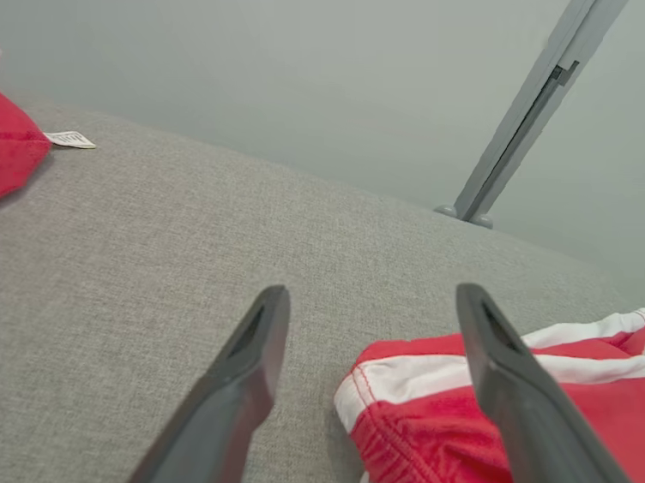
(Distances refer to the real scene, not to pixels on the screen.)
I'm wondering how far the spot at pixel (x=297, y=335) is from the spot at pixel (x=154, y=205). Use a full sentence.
The direct distance between the spot at pixel (x=154, y=205) and the spot at pixel (x=297, y=335) works out to 120 millimetres.
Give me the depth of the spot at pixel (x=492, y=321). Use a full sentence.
Relative to the camera, the spot at pixel (x=492, y=321) sits at a depth of 85 millimetres.
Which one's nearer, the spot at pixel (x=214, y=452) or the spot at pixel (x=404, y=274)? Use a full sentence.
In the depth comparison of the spot at pixel (x=214, y=452) and the spot at pixel (x=404, y=274), the closer one is the spot at pixel (x=214, y=452).
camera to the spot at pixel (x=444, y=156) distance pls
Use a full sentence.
The depth of the spot at pixel (x=444, y=156) is 630 millimetres.
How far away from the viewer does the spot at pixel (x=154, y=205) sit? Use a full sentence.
Seen from the camera, the spot at pixel (x=154, y=205) lies at a depth of 263 millimetres.
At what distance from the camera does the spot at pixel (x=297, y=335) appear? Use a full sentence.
Seen from the camera, the spot at pixel (x=297, y=335) lies at a depth of 209 millimetres.
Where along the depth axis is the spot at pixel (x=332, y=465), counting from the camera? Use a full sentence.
Relative to the camera, the spot at pixel (x=332, y=465) sits at a depth of 162 millimetres.
